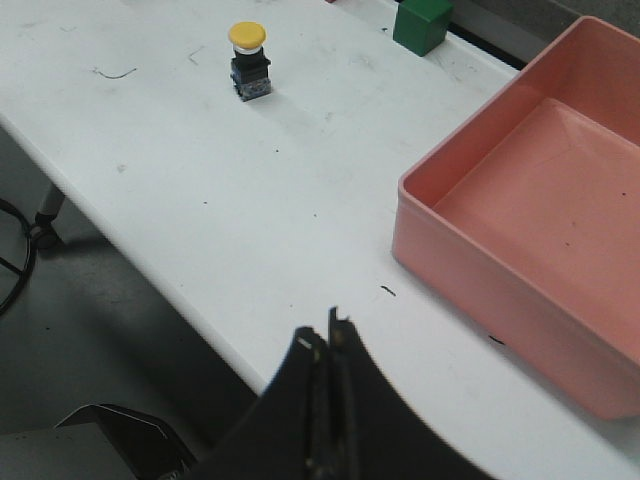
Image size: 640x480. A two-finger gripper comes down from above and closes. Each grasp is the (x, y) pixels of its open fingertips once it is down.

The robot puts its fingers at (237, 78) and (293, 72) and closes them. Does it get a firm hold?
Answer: No

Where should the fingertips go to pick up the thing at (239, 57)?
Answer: [[221, 58], [277, 56]]

